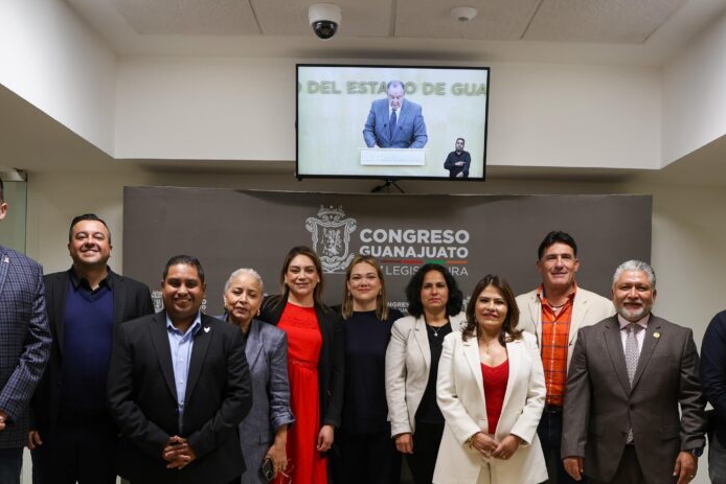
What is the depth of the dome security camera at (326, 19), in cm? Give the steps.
Endpoints: (324, 3), (324, 40)
Physical size ≈ 19.5 cm
Size in pixels = 40 − 3 = 37 px
Focal length ≈ 700 px
Distance = focal length × physical size / size in pixels = 700 × 19.5 / 37 = 368.9 cm
